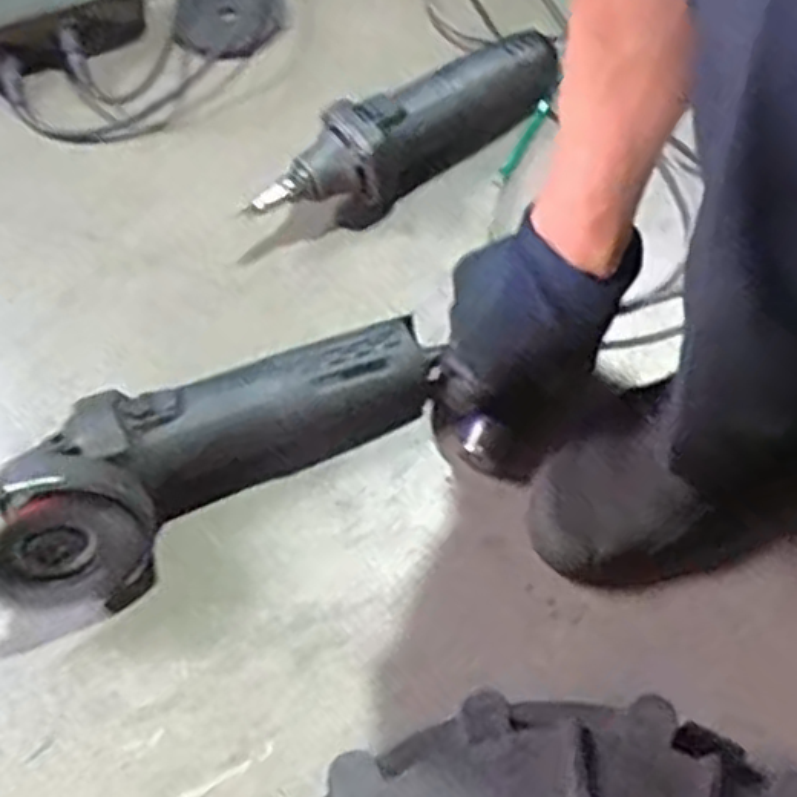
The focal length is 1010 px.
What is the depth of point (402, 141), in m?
0.74
